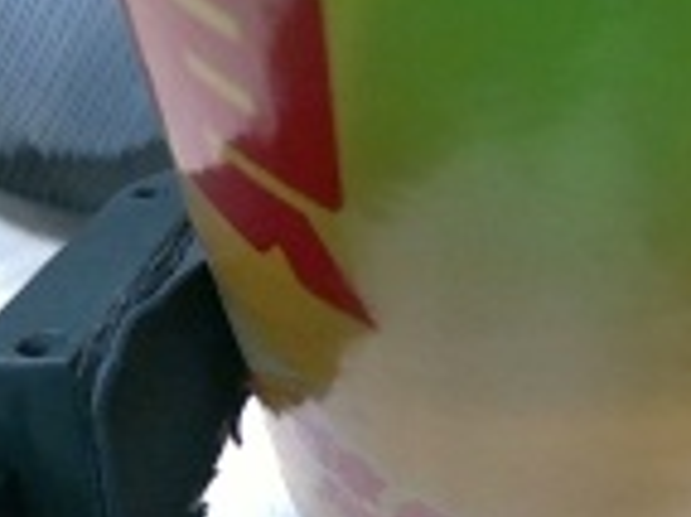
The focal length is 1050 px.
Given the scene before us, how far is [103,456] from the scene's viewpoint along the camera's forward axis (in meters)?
0.075

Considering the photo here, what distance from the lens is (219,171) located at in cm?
5.9

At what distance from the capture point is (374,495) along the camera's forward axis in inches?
3.10

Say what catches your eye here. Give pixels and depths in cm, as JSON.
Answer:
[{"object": "can", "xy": [654, 152], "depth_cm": 4.3}]

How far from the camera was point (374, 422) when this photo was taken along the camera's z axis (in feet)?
0.229

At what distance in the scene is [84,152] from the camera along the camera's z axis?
10.10 inches

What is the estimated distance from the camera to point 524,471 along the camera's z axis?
67 millimetres

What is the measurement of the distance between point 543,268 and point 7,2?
7.73 inches

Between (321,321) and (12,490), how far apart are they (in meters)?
0.026

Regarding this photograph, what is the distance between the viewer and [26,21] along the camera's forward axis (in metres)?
0.227

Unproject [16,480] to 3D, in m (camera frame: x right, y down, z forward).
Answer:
(-0.021, 0.015, 0.076)

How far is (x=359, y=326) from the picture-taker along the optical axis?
2.41 inches

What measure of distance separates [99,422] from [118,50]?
0.560ft

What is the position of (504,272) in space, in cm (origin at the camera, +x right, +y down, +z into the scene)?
(0.8, 0.1, 5.2)
